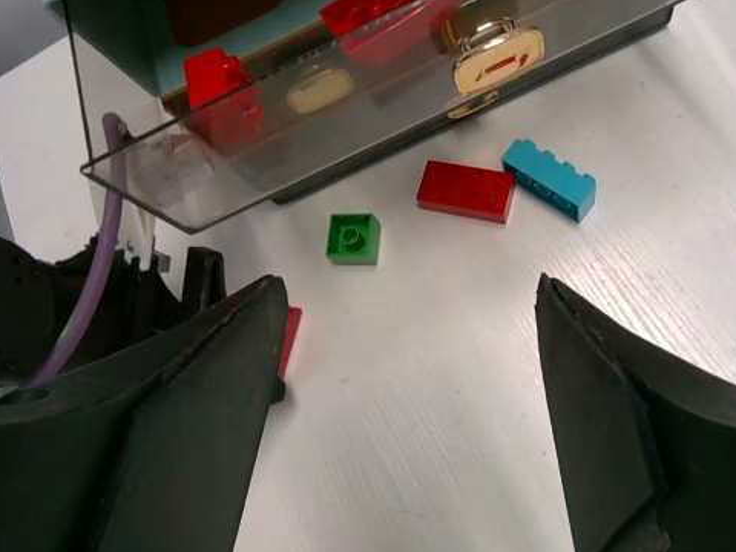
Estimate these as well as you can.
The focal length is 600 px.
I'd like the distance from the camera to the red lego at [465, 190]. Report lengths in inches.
It's 16.6 in away.
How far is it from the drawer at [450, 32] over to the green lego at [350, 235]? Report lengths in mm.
The distance is about 223 mm.
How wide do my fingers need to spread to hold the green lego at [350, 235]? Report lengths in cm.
About 3.8 cm across.
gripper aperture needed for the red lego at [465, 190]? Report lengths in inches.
About 1.4 in.
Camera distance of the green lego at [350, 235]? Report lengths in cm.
The green lego at [350, 235] sits about 43.1 cm away.
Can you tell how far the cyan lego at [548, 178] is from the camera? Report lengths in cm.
About 39.9 cm.
